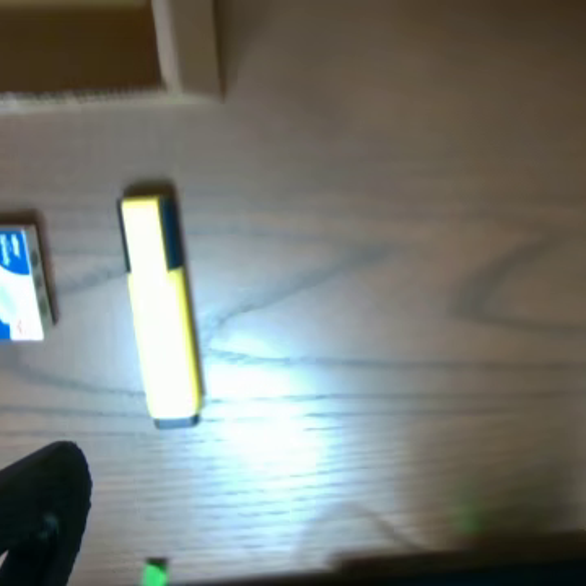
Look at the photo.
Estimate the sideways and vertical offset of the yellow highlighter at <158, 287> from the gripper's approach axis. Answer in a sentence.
To center the yellow highlighter at <158, 287> on the tool axis, the gripper moves 0.082 meters to the left and 0.027 meters down.

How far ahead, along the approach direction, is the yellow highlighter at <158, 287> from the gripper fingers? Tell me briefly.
Roughly 0.145 meters ahead of the tips.

